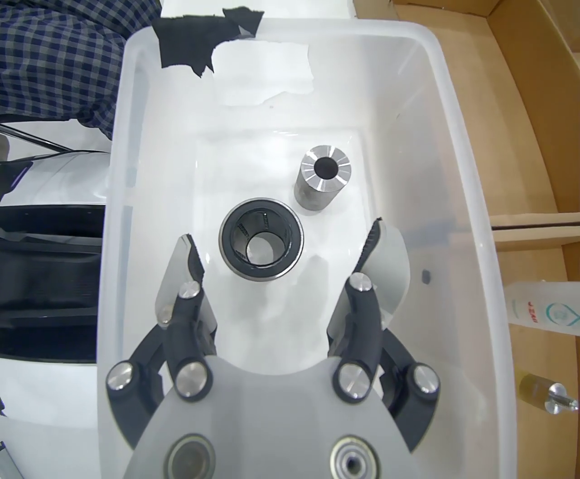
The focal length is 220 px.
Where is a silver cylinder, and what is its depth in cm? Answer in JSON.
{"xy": [325, 168], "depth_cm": 16.1}
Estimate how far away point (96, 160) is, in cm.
45.4
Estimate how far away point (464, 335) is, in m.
0.114
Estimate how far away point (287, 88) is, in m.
0.169
